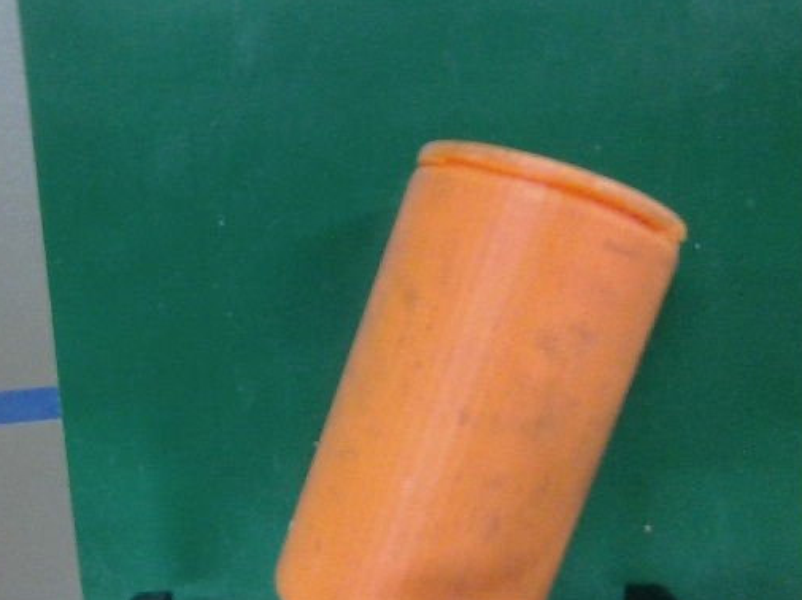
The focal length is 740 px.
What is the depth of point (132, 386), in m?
0.15
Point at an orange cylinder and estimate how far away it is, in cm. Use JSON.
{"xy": [524, 272], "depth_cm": 11.2}
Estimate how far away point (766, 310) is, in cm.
14.3
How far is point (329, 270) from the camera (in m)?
0.14
